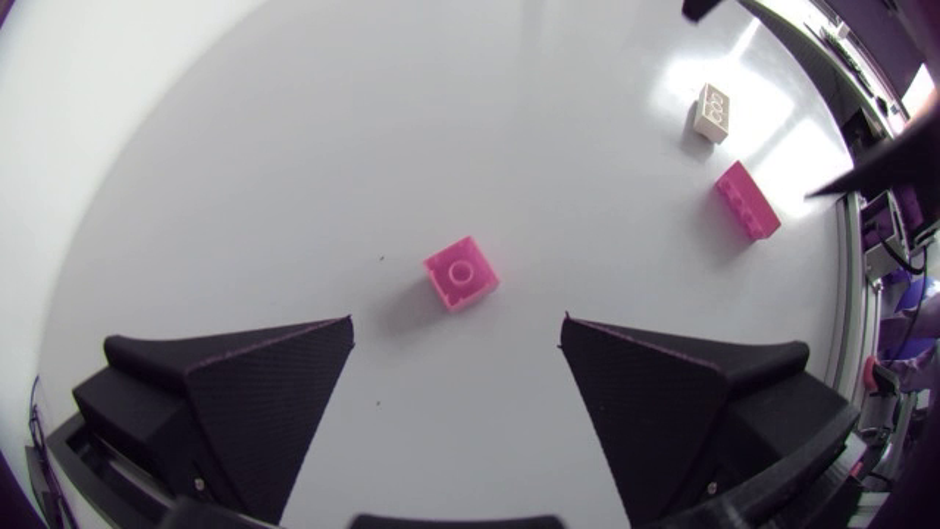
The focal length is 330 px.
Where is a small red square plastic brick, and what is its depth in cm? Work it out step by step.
Location: (464, 279)
Endpoints: (446, 249), (476, 300)
Apparent span = sqrt((476 - 446)^2 + (300 - 249)^2) = 59 px
Physical span: about 3.3 cm
Distance from the camera = focal length * physical span / apparent span = 330 * 3.3 / 59 = 18.5 cm
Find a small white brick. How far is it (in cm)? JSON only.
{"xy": [713, 109], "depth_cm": 21.9}
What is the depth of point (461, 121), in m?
0.24
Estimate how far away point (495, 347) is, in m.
0.18
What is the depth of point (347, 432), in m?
0.17
